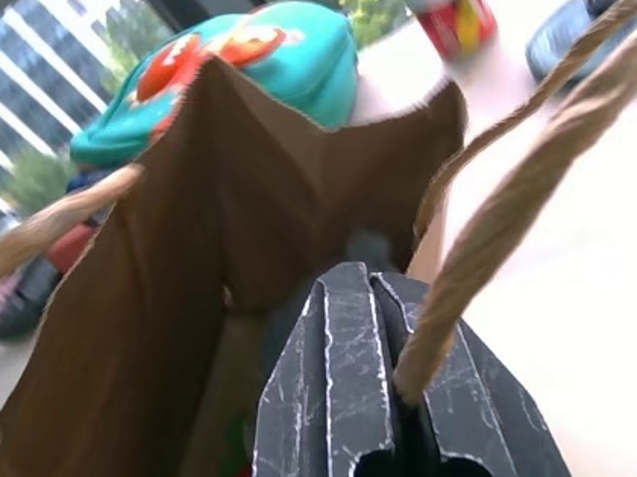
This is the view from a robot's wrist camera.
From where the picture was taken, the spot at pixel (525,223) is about 6.4 centimeters away.
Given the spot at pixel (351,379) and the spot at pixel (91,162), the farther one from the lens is the spot at pixel (91,162).
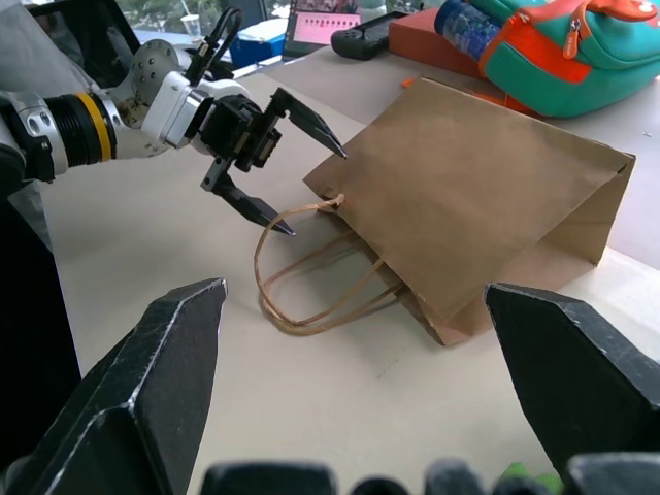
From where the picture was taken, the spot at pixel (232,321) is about 31.5 centimeters away.
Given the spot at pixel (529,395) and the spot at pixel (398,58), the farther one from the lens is the spot at pixel (398,58).
